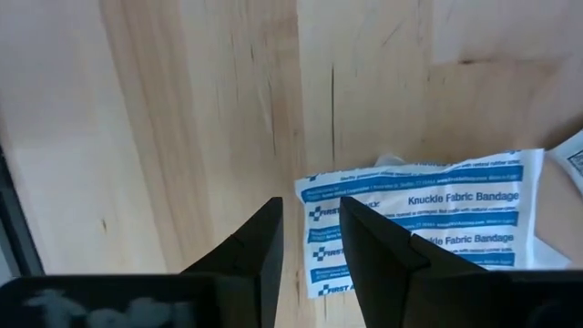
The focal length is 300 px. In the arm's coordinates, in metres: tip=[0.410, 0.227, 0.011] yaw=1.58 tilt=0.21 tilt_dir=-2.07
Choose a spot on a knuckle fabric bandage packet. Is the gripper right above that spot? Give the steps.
Knuckle fabric bandage packet: at (465, 203)
Going straight down, the gripper lands at: (320, 205)
Error right in the picture ≈ 0.053 m
Error up in the picture ≈ 0.003 m
Picture right, in the arm's axes = (cos(yaw), sin(yaw)) = (cos(1.58), sin(1.58)) = (-0.009, 1.000)
Picture up, in the arm's axes = (-sin(yaw), cos(yaw)) = (-1.000, -0.009)
Move = error right * picture right + error up * picture up = 0.053 * (-0.009, 1.000) + 0.003 * (-1.000, -0.009) = (-0.003, 0.053) m
Target = tip + move = (0.410, 0.227) + (-0.003, 0.053) = (0.407, 0.280) m
Length of the move = sqrt((-0.003)^2 + 0.053^2) = 0.053 m
Lined up (within 0.02 m)? 0.053 >= 0.02, so no
